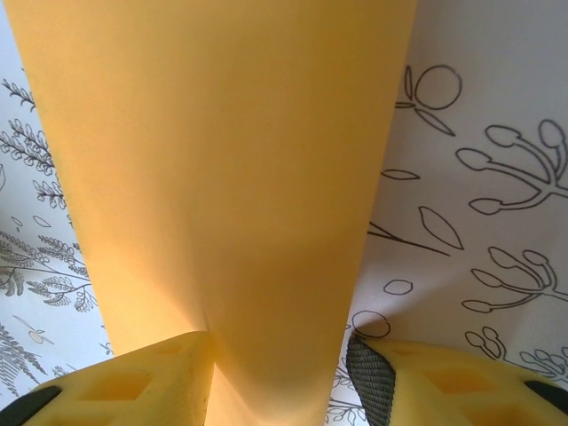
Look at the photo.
the orange-yellow paper at pixel 217,128 from gripper fingertips (inches): 2
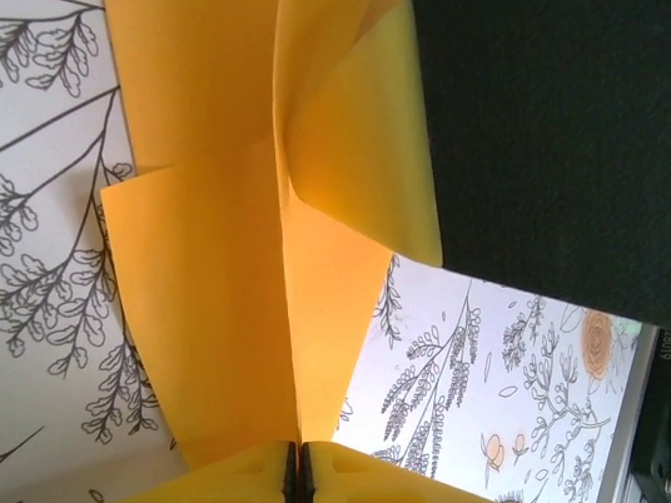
the sheet at pixel 26,423 from gripper fingertips (inches): 2
